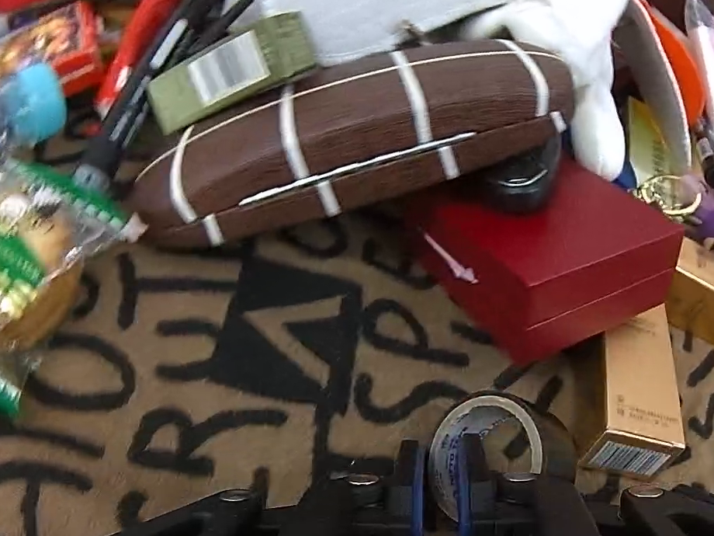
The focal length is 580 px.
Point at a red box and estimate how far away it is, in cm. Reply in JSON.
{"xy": [559, 263], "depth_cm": 16.8}
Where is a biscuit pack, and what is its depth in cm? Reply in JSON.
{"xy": [1, 279], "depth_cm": 13.4}
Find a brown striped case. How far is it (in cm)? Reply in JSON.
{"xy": [358, 139], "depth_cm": 16.8}
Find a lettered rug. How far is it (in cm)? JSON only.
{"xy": [102, 450], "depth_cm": 13.9}
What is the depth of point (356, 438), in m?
0.17
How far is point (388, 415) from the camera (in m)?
0.18
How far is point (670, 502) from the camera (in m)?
0.09
